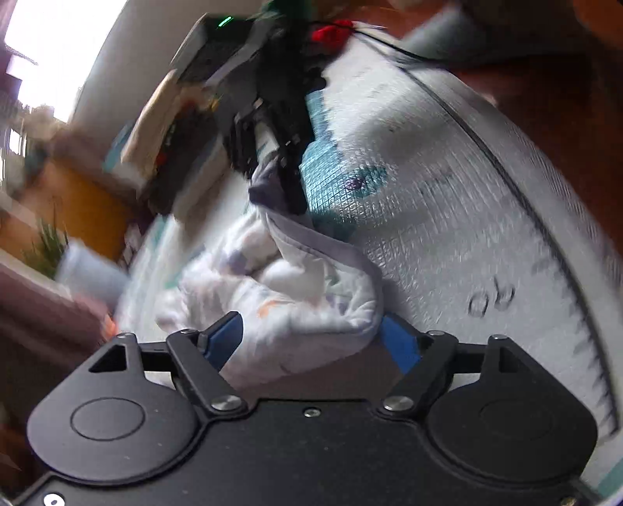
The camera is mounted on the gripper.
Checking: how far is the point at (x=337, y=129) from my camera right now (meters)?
0.332 meters

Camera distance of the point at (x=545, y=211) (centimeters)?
11.8 centimeters

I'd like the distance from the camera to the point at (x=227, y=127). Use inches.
10.1 inches

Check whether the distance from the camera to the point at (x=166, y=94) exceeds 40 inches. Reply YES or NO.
NO

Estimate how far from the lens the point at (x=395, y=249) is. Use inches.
7.3 inches

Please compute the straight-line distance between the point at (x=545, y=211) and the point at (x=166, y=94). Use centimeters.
70.1 centimeters

